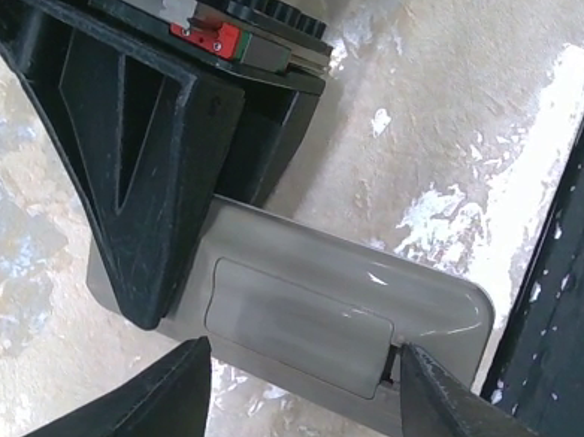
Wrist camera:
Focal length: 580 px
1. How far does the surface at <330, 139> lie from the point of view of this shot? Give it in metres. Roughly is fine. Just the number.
0.23
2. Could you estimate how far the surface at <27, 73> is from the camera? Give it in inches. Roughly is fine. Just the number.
7
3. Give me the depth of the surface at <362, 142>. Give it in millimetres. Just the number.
225
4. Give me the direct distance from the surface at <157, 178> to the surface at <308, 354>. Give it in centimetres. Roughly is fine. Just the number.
6
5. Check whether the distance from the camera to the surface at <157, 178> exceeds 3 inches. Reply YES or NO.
YES
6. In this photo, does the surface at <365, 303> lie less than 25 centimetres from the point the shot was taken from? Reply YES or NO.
YES
